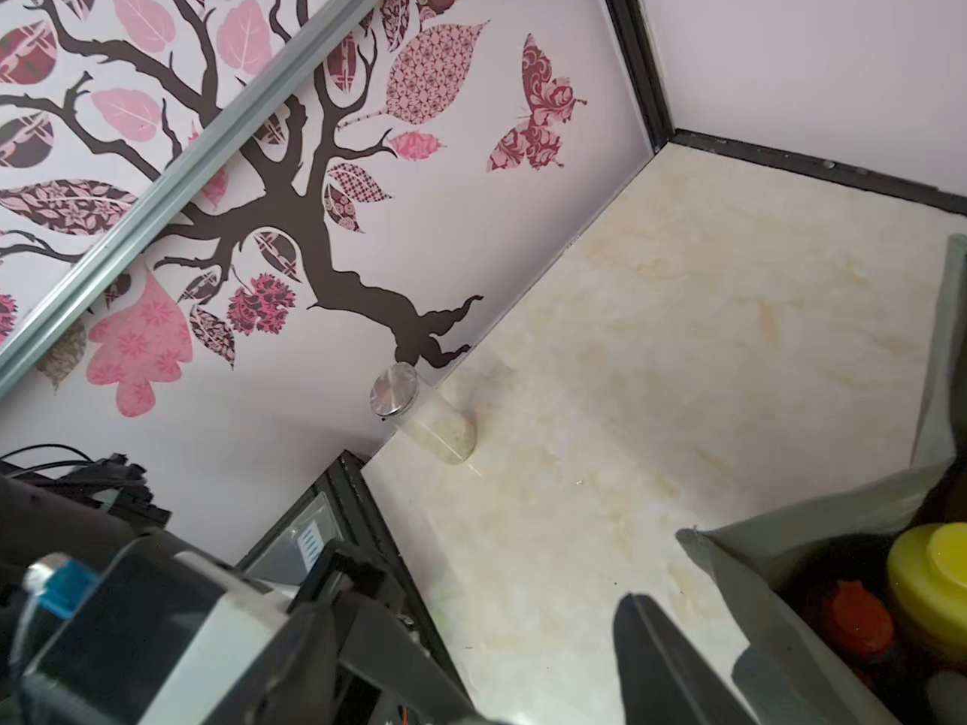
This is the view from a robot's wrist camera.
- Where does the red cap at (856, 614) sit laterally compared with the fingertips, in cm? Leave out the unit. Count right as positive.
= 19.9
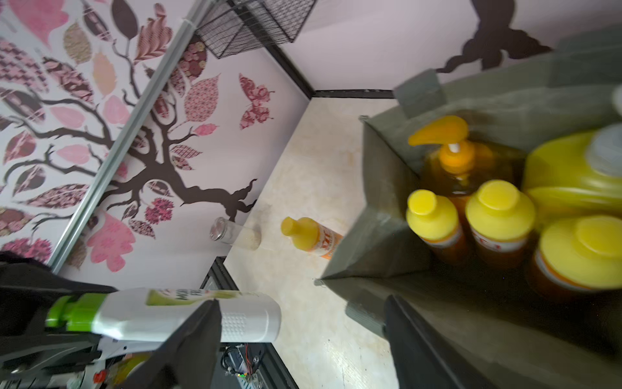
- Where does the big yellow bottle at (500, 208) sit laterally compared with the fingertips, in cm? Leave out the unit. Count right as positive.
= 17.7
